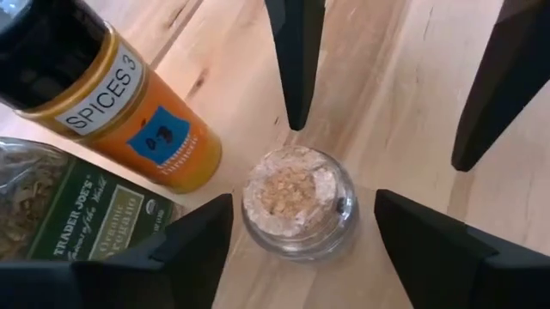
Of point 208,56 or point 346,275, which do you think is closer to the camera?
point 346,275

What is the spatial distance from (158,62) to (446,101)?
21.3cm

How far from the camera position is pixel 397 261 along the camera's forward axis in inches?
3.56

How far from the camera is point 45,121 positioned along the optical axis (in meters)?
0.097

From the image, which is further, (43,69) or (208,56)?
(208,56)

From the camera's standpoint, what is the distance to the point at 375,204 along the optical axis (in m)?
0.109

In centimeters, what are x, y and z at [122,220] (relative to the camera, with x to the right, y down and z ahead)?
(-7.0, 2.8, 12.4)

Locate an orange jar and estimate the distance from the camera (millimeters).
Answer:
(129, 102), 109 millimeters

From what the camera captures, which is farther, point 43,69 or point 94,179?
point 94,179

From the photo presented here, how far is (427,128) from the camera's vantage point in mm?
148

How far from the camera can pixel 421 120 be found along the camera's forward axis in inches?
5.92

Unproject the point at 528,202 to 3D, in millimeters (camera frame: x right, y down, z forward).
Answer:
(111, 20, 122)

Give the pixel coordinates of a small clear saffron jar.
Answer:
(296, 199)

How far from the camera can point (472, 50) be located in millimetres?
159

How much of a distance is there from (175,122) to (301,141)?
2.78 inches

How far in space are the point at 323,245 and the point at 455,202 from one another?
3.20 inches

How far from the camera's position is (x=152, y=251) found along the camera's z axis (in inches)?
2.40

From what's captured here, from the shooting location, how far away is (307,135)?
0.165 meters

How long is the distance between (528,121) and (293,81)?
122 mm
